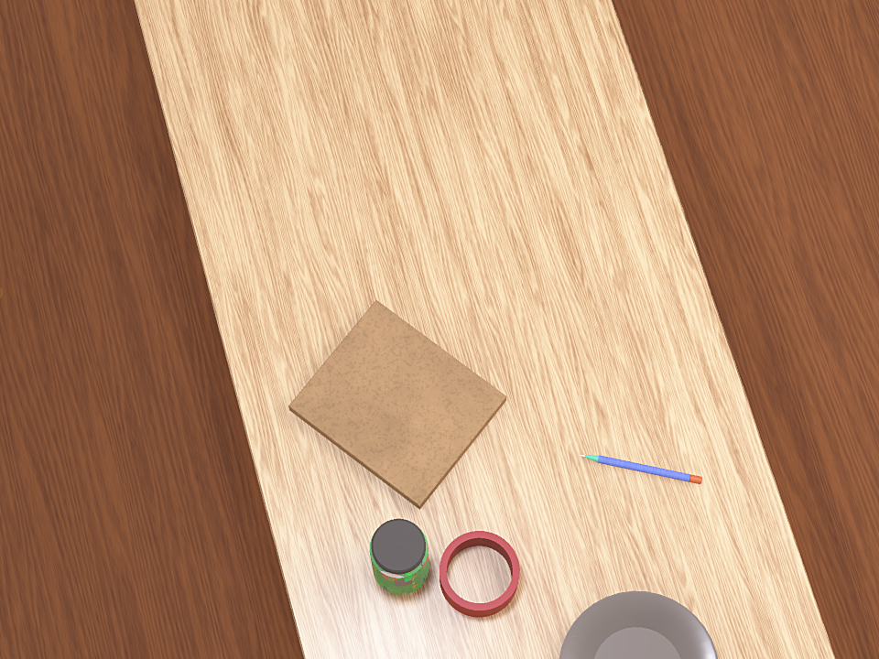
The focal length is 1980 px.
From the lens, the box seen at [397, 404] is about 7.7 feet away.
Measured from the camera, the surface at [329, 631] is 7.5 feet away.
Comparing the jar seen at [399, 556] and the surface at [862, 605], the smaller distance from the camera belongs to the jar seen at [399, 556].
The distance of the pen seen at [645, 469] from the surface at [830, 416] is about 3.5 feet.
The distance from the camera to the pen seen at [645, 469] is 7.7 feet.
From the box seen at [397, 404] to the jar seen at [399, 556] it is 0.8 feet.
